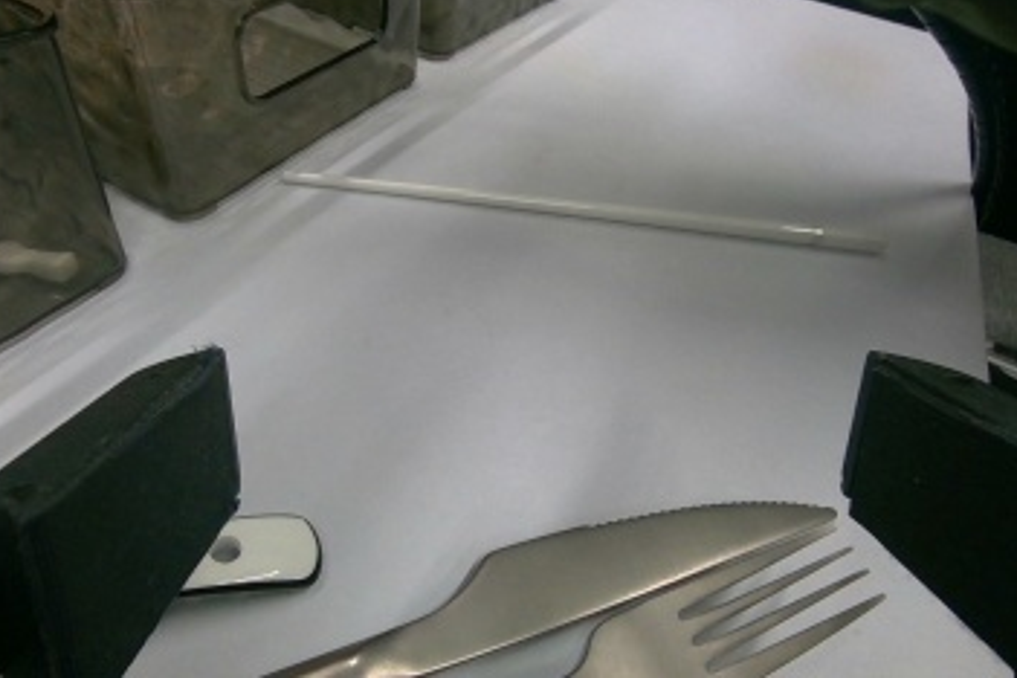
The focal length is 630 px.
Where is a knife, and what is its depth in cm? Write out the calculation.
Location: (554, 580)
Opposite edges: (533, 541), (562, 623)
Span in pixels = sqrt((562 - 533)^2 + (623 - 541)^2) = 87 px
Physical span ≈ 1.9 cm
Depth = focal length * physical span / span in pixels = 630 * 1.9 / 87 = 13.8 cm
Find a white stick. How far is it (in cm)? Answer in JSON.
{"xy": [757, 230], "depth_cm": 26.2}
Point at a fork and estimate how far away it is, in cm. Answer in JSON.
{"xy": [664, 641], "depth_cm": 14.0}
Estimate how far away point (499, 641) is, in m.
0.136
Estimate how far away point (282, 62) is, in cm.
31.8
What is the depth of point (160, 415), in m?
0.071
